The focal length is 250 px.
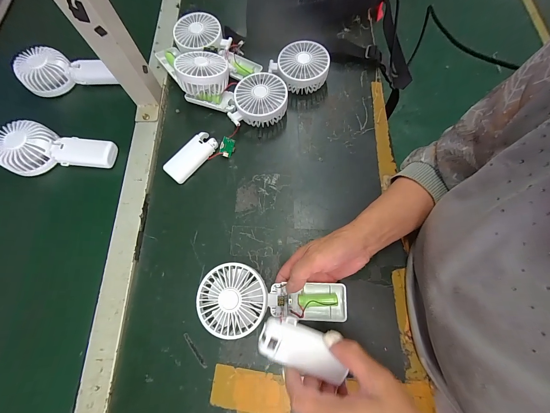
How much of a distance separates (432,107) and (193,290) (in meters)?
1.42

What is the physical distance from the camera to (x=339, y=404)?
202 millimetres

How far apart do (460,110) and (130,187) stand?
4.713 ft

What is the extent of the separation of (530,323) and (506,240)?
6.5 cm

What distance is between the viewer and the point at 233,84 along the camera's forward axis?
1.418 ft

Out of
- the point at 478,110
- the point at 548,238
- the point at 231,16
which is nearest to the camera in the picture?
the point at 548,238

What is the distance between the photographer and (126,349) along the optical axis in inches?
13.06

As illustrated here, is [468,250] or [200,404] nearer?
[468,250]

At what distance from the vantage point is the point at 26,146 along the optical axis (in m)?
0.39

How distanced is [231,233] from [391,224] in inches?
8.77

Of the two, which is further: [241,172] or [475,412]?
[241,172]

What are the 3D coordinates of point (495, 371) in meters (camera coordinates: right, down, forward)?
(0.182, 0.136, 0.204)

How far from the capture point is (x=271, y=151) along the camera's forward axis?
41.8cm

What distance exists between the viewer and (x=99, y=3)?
0.989ft

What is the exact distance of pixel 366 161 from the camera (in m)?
0.40

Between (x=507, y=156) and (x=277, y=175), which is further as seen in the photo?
(x=277, y=175)

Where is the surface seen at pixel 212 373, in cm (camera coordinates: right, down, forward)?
(-8.1, 21.5, 32.1)

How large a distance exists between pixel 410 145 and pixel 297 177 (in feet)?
3.17

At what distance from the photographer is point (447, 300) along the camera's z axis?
0.826 ft

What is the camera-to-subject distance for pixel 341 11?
477 millimetres

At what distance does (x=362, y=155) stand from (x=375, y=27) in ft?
1.06

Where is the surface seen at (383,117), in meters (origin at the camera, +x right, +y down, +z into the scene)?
(0.185, -0.152, 0.423)

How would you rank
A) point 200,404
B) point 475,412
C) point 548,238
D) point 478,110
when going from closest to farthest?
1. point 548,238
2. point 475,412
3. point 478,110
4. point 200,404
